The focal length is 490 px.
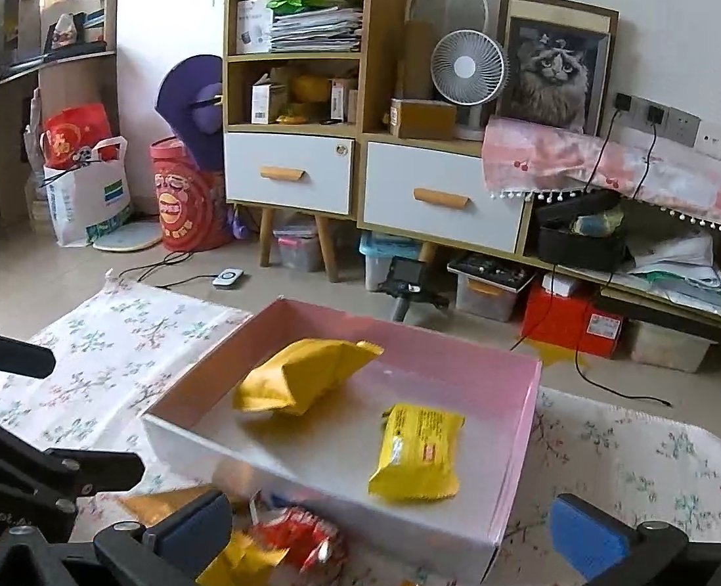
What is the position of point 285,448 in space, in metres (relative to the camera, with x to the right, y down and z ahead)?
(-0.058, 0.116, 0.353)

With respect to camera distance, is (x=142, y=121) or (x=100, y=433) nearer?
(x=100, y=433)

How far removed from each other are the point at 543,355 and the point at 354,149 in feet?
2.080

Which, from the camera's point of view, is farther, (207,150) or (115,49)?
(115,49)

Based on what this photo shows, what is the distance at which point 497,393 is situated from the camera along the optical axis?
40.7 centimetres

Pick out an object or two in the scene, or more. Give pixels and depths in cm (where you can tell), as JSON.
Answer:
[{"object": "trailing cable", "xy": [609, 389]}, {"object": "red packet", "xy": [299, 537], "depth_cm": 24.3}, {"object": "pink box", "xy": [516, 435]}]

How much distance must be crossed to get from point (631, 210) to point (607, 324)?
10.59 inches

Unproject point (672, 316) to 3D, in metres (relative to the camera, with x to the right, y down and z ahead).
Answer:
(0.699, 0.028, 0.940)

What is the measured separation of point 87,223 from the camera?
1565 millimetres

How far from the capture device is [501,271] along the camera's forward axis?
3.610ft

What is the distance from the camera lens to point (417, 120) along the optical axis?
1.026m

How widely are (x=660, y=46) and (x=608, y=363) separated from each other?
2.691ft

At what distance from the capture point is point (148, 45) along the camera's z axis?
1502 mm

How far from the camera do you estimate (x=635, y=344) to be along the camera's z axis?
40.12 inches

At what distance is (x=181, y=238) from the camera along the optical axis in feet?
4.808

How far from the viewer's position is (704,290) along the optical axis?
865 mm

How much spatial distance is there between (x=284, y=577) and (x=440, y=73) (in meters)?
1.091

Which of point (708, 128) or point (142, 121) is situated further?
point (142, 121)
